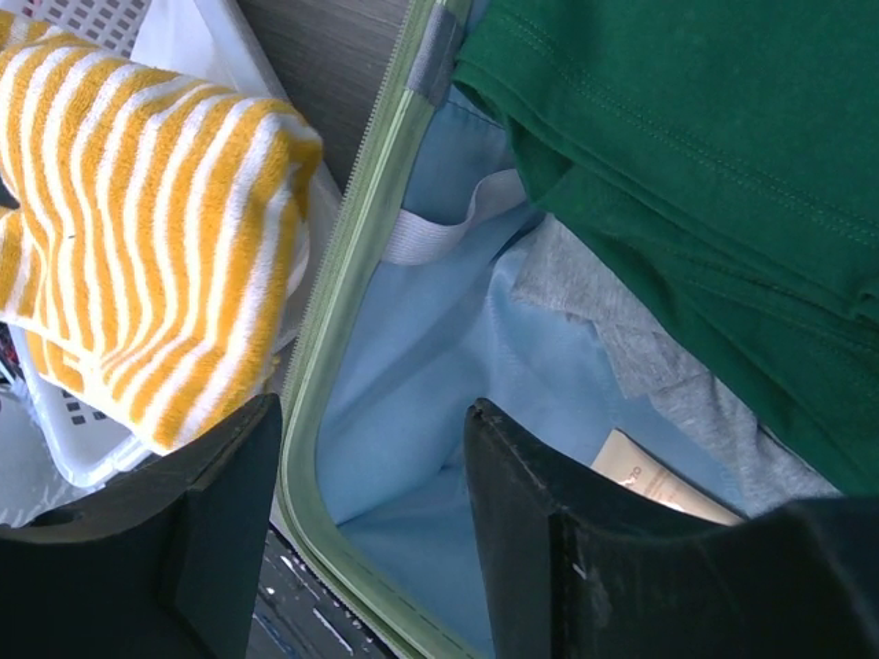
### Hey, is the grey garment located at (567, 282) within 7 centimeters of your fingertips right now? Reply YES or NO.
NO

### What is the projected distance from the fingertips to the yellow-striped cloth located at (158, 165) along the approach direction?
11.6 centimeters

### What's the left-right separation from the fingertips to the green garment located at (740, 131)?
12.2 centimeters to the right

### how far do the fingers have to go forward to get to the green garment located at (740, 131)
9.3 centimeters

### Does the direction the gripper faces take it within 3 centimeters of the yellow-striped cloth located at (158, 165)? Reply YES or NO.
NO

